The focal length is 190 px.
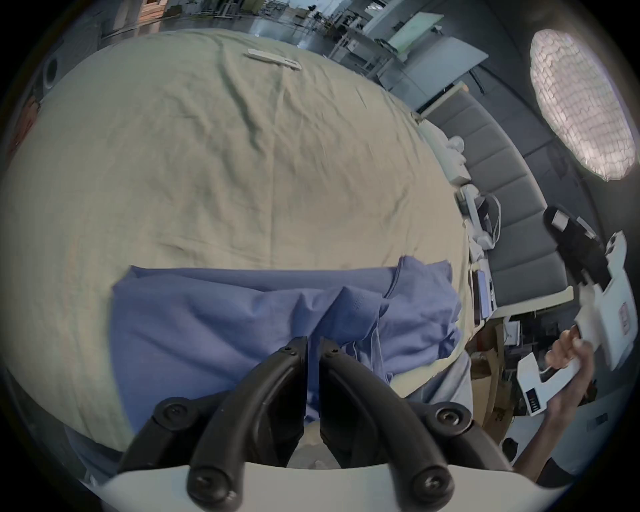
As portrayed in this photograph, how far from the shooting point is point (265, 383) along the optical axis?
61 mm

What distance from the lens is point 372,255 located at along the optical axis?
0.797 feet

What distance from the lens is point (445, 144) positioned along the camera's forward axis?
1.870 feet

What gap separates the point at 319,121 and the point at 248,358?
1.193ft

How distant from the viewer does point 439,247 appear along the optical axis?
357mm

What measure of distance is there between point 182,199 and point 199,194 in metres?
0.02

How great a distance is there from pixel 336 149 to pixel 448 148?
614mm

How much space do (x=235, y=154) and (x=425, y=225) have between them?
359 millimetres

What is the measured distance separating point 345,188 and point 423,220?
0.663 ft

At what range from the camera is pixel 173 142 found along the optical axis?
148mm

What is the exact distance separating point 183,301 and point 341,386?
12.5 centimetres

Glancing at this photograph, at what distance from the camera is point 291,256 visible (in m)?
0.18

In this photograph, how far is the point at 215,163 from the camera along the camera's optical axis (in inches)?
6.66

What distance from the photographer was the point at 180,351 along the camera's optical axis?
10.6 cm

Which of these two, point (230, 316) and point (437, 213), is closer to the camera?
point (230, 316)

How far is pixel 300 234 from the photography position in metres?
0.20

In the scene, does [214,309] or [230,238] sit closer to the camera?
[214,309]

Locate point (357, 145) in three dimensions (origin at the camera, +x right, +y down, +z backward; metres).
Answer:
(0.071, -0.210, -0.315)

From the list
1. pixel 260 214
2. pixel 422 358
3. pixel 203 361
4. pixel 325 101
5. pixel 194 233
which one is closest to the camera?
pixel 203 361

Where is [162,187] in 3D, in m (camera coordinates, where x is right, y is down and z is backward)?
(-0.153, -0.067, -0.134)

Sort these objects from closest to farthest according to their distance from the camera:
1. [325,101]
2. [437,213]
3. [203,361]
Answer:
[203,361] → [325,101] → [437,213]

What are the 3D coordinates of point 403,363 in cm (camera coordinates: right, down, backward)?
(10.1, 13.0, -19.4)

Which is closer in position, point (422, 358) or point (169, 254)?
point (169, 254)
